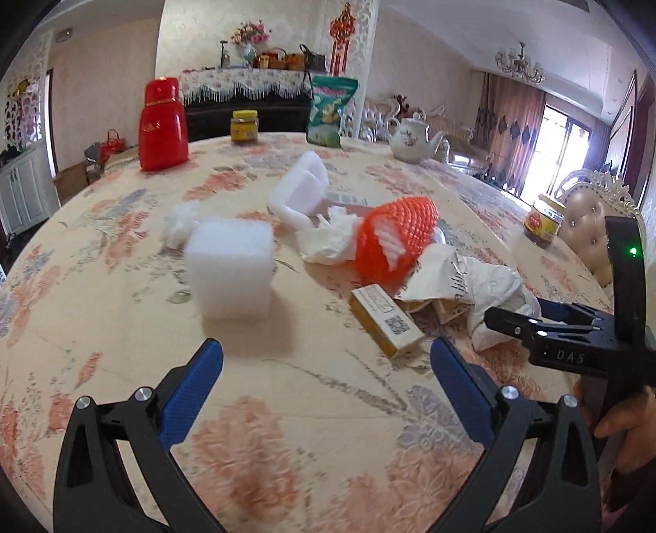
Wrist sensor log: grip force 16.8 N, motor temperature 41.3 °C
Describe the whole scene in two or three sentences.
A floral-patterned table in a home holds a pile of crumpled paper, white foam, a red mesh net and a small box, with a red thermos, jars, a green bag and a white teapot farther back. Empty black gripper jaws with blue pads are in the foreground, and a hand holds another black device at the right. Behind the table are an ornate tufted chair, curtains beside a bright doorway and a chandelier.
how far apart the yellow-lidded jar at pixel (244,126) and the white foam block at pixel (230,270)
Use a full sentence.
In the real scene, the yellow-lidded jar at pixel (244,126) and the white foam block at pixel (230,270) are separated by 26.4in, point to point.
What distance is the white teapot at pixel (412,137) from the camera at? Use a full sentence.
The white teapot at pixel (412,137) is at a depth of 26.4in.
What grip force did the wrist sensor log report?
The reported grip force was 16.8 N.
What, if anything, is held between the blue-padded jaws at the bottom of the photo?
Nothing, the jaws are empty
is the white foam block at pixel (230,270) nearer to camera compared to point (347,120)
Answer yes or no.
Yes.
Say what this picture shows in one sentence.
Open gripper jaws with blue pads reach over a floral-covered table scattered with crumpled wrappers, foam pieces, a small box and other household items.
